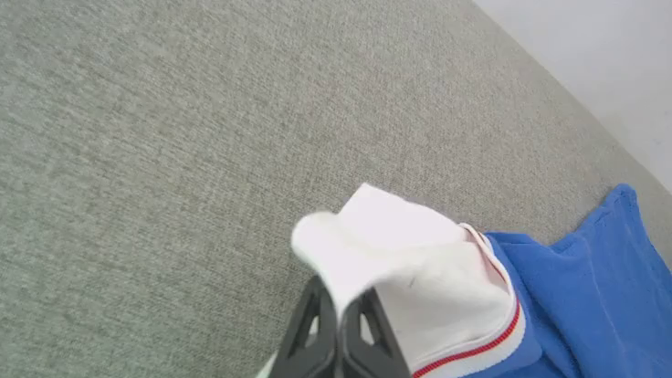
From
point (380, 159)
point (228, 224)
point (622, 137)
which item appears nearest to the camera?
point (228, 224)

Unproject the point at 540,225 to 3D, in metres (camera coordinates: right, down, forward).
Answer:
(0.123, 0.022, 0.265)

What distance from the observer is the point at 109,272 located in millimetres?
133

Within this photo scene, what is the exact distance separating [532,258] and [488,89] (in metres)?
0.14

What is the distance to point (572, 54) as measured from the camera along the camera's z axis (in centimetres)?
56.8

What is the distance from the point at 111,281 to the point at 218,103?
0.07 m

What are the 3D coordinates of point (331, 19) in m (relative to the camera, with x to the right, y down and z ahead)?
(-0.002, -0.085, 0.232)

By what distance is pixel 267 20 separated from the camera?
0.672ft

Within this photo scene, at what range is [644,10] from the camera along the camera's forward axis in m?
0.50

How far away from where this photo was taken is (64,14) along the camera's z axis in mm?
154

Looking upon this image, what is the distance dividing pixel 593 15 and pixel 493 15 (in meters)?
0.11

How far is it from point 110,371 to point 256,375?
0.04m

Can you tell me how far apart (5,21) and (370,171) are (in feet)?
0.45

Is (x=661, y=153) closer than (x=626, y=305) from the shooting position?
No

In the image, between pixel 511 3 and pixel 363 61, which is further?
pixel 511 3

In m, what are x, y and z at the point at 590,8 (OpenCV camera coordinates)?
(0.292, -0.208, 0.516)

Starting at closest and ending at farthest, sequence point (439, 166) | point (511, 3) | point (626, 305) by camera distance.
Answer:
point (439, 166), point (626, 305), point (511, 3)

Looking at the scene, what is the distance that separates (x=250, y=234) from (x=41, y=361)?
70mm

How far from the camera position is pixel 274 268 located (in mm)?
161

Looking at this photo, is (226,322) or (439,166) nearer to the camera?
(226,322)

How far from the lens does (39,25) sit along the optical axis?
14.8cm

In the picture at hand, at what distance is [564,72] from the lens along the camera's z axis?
59.2cm

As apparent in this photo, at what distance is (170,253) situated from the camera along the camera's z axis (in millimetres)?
143
